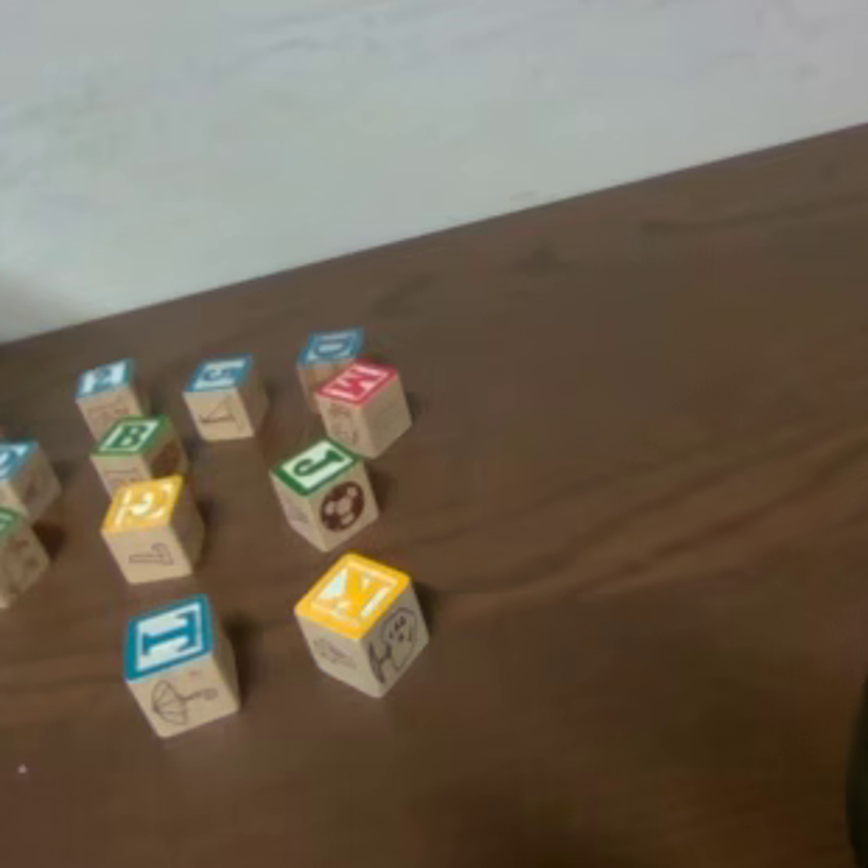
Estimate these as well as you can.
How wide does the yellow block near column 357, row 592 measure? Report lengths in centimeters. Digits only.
2.8
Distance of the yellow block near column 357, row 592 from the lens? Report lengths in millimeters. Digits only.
301
